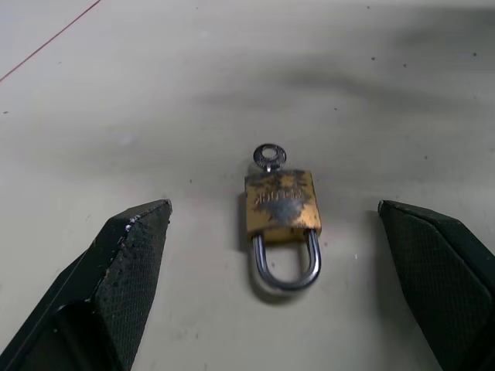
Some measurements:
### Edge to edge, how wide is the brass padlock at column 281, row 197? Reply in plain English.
About 2.1cm.

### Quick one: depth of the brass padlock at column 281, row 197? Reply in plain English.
The brass padlock at column 281, row 197 sits about 9.3cm away.

